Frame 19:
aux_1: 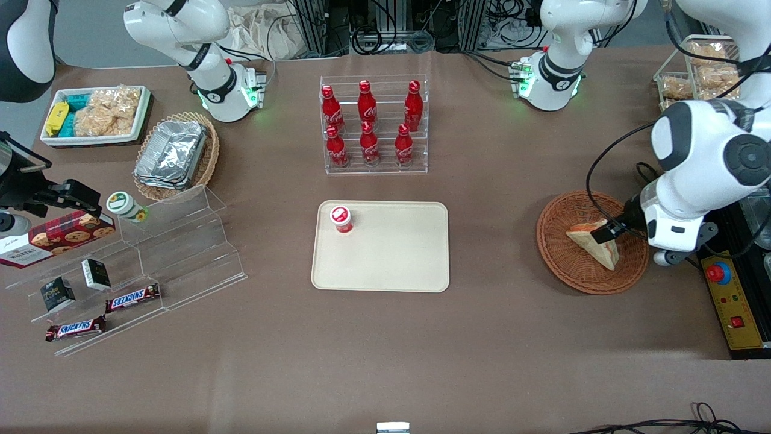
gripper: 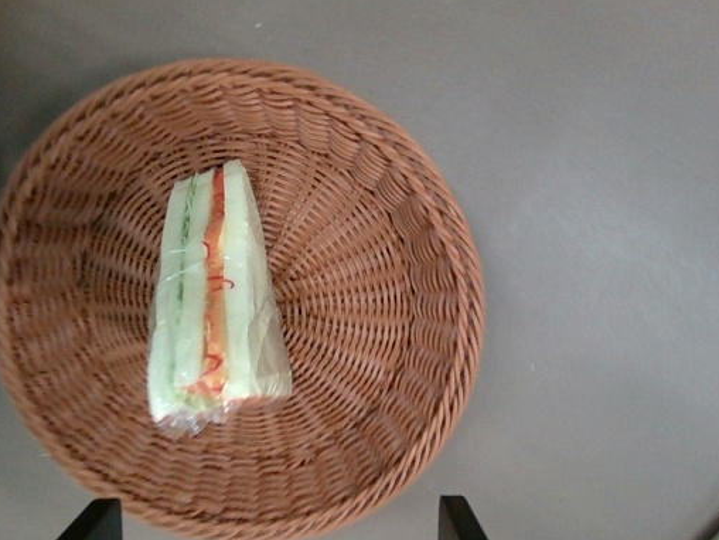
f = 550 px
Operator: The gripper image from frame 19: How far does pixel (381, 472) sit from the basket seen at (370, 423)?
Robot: 36 millimetres
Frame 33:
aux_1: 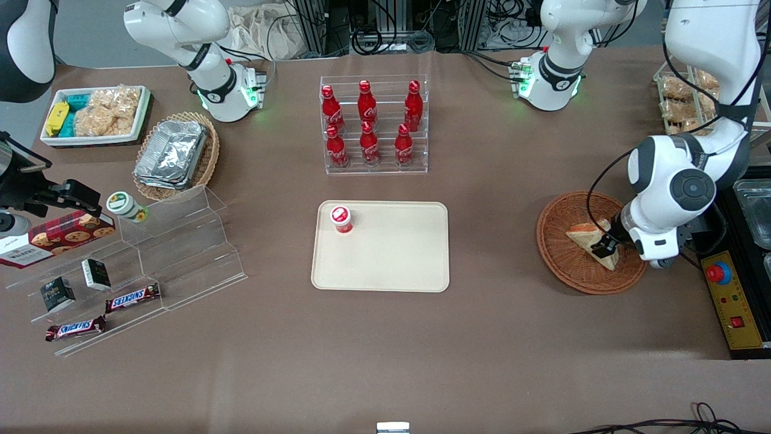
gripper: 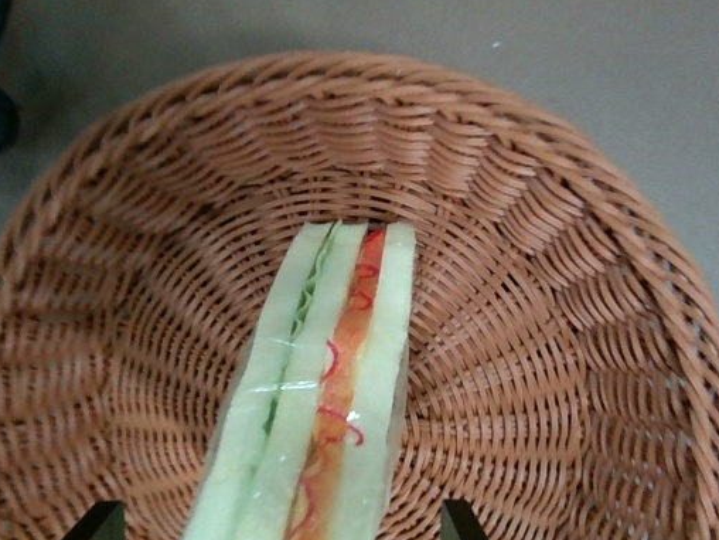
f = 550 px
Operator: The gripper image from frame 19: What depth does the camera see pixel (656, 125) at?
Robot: 349 millimetres
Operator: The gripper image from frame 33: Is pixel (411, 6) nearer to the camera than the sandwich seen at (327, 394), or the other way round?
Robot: the sandwich seen at (327, 394)
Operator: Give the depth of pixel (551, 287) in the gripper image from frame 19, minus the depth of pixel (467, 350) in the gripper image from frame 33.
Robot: 140 millimetres
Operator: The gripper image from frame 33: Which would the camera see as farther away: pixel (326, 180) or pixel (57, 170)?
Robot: pixel (326, 180)
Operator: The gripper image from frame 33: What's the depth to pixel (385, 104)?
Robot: 188 millimetres
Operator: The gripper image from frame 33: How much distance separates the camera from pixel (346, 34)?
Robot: 236 millimetres
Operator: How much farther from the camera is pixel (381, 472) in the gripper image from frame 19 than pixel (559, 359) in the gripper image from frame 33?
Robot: 116 millimetres
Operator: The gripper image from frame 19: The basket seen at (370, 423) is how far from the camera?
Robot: 367 millimetres
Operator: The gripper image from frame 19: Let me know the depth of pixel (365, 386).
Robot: 366 millimetres
